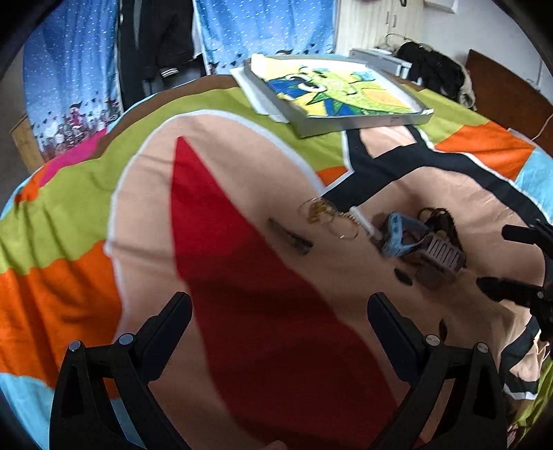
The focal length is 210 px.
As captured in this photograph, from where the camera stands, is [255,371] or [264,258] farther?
[264,258]

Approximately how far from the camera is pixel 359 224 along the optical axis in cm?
25.6

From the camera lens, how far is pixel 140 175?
21.2cm

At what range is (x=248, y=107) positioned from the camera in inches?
10.93

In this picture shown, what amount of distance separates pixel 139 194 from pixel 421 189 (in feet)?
1.273

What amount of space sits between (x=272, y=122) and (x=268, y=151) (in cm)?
5.0

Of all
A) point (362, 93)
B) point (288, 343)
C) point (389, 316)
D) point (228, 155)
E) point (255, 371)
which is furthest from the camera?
point (362, 93)

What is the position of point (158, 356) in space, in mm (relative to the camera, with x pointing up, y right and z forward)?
(-51, -49, 66)

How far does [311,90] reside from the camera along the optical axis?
0.322m

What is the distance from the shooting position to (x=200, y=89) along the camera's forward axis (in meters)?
0.300

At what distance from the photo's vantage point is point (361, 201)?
26.5cm

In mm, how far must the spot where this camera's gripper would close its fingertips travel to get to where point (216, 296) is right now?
79

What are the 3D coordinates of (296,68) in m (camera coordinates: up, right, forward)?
(0.355, 0.039, 0.355)

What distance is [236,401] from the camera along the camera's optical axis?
0.109 m

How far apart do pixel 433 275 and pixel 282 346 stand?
0.200 m

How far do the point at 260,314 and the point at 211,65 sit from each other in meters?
0.998

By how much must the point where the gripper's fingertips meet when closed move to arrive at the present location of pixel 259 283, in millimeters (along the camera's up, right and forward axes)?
(-12, -17, 63)

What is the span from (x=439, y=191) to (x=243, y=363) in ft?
1.190

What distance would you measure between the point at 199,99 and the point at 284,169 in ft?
0.604

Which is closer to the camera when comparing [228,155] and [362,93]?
[228,155]

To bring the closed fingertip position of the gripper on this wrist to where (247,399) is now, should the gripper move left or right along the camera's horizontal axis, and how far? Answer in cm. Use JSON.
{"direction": "left", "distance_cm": 2.0}

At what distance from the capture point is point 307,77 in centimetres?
35.0

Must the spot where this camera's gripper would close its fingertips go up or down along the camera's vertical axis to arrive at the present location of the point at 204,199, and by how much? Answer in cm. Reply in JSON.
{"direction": "up", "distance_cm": 7.2}

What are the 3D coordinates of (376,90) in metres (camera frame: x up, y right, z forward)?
(0.333, 0.229, 0.372)

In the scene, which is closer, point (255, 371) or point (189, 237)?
point (255, 371)

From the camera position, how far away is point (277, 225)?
0.236 meters

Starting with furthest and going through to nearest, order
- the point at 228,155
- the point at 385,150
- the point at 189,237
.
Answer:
1. the point at 385,150
2. the point at 228,155
3. the point at 189,237
